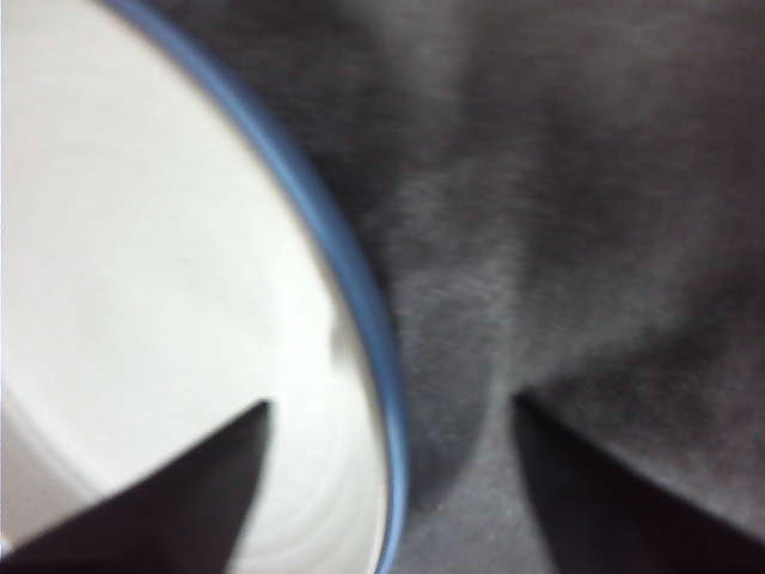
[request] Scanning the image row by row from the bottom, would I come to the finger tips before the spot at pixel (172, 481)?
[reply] No.
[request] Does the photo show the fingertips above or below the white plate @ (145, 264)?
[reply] In the photo, the fingertips are below the white plate @ (145, 264).
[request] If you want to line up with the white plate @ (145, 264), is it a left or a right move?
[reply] From what I can see, left.
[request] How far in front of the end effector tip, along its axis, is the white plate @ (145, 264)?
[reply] Approximately 0.042 meters.
